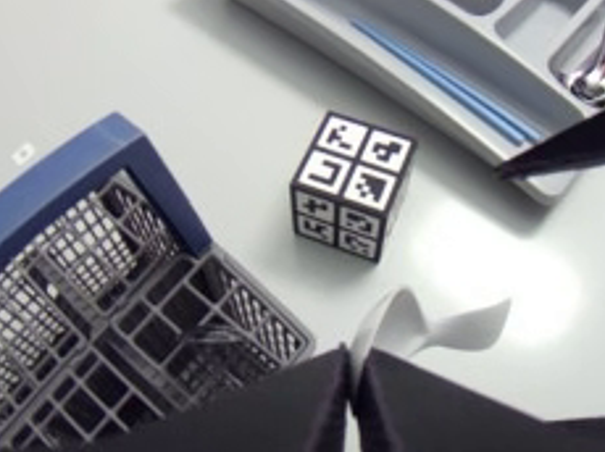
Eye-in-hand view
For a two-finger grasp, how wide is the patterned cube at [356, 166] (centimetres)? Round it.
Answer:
Measured across, the patterned cube at [356, 166] comes to 6 centimetres.
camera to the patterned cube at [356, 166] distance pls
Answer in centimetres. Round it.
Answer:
The distance between the lens and the patterned cube at [356, 166] is 35 centimetres.
